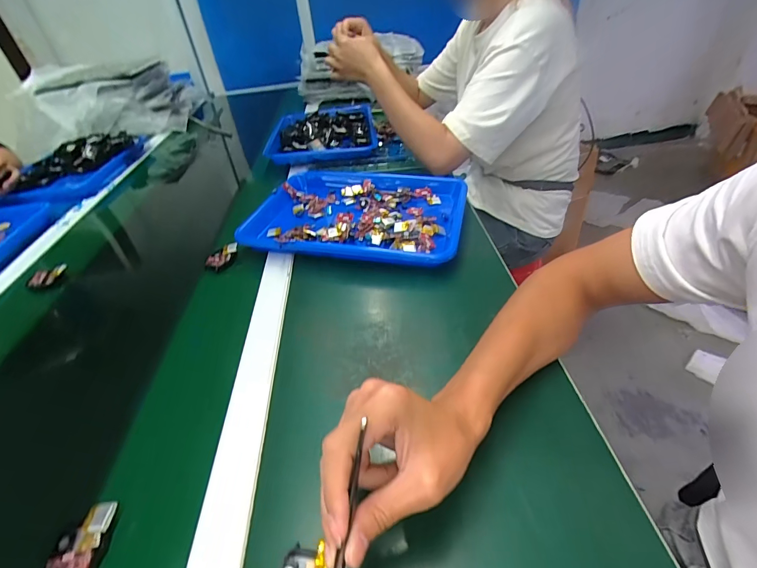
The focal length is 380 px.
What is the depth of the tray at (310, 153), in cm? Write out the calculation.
Edge pixels: (264, 148), (377, 133)
Real size ≈ 28.1 cm
Apparent size = √((377 - 264)² + (148 - 133)²) = 114 px
Distance = focal length · real size / apparent size = 380 · 28.1 / 114 = 93.7 cm
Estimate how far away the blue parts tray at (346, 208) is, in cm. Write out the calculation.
Edge pixels: (237, 228), (459, 243)
Real size ≈ 37.2 cm
Apparent size = √((459 - 237)² + (243 - 228)²) = 223 px
Distance = focal length · real size / apparent size = 380 · 37.2 / 223 = 63.4 cm
